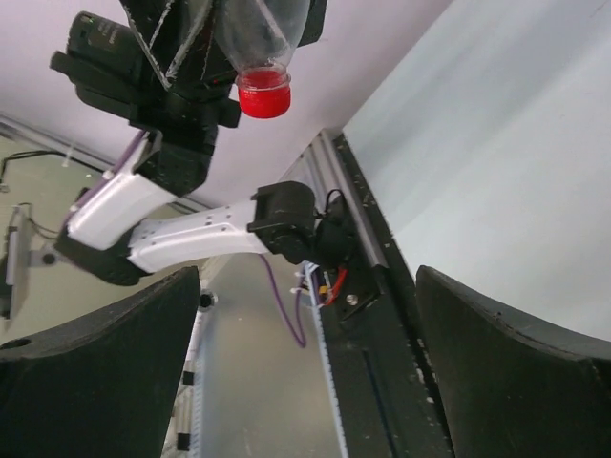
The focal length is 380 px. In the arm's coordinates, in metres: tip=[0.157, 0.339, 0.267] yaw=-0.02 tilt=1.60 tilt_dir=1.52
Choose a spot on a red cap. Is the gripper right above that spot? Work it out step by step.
Red cap: pixel (263, 90)
Going straight down, the gripper lands at: (567, 398)
Error right in the image: about -0.003 m
Error up in the image: about 0.115 m
Image right, in the arm's axes = (cos(yaw), sin(yaw)) = (cos(-0.02), sin(-0.02)) = (1.000, -0.020)
Image up, in the arm's axes = (-sin(yaw), cos(yaw)) = (0.020, 1.000)
Move = error right * image right + error up * image up = -0.003 * (1.000, -0.020) + 0.115 * (0.020, 1.000) = (-0.001, 0.115) m
Goal = tip + move = (0.157, 0.339) + (-0.001, 0.115) = (0.156, 0.454) m
Distance to move = sqrt((-0.001)^2 + 0.115^2) = 0.115 m
Lined up (within 0.02 m)? 0.115 >= 0.02, so no
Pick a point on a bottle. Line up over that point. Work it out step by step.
Bottle: pixel (258, 32)
Going straight down, the gripper lands at: (567, 398)
Error right in the image: about 0.023 m, ignoring height (the point only appears left of the landing spot because of the viewpoint)
Error up in the image: about 0.110 m
Image right, in the arm's axes = (cos(yaw), sin(yaw)) = (cos(-0.02), sin(-0.02)) = (1.000, -0.020)
Image up, in the arm's axes = (-sin(yaw), cos(yaw)) = (0.020, 1.000)
Move = error right * image right + error up * image up = 0.023 * (1.000, -0.020) + 0.110 * (0.020, 1.000) = (0.025, 0.110) m
Goal = tip + move = (0.157, 0.339) + (0.025, 0.110) = (0.182, 0.449) m
Distance to move = sqrt(0.025^2 + 0.110^2) = 0.113 m
Lined up before the move (within 0.02 m)? 0.113 >= 0.02, so no
